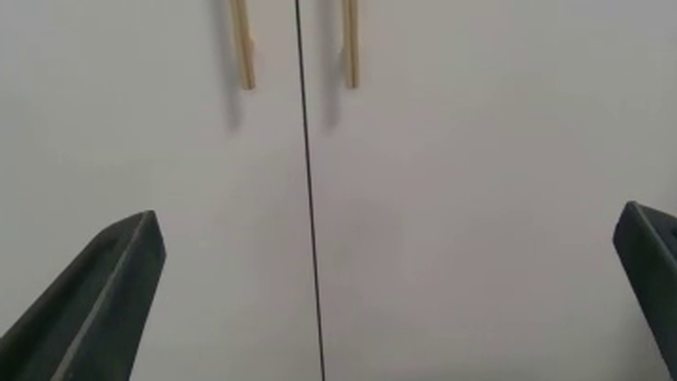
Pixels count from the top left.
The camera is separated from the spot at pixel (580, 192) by 55 centimeters.
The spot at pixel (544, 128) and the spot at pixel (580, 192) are 8 centimeters apart.
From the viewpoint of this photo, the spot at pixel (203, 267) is 58 centimeters away.
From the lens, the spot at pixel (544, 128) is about 52 centimeters away.
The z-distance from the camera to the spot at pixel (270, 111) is 51 centimeters.
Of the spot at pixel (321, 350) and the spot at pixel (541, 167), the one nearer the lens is the spot at pixel (541, 167).
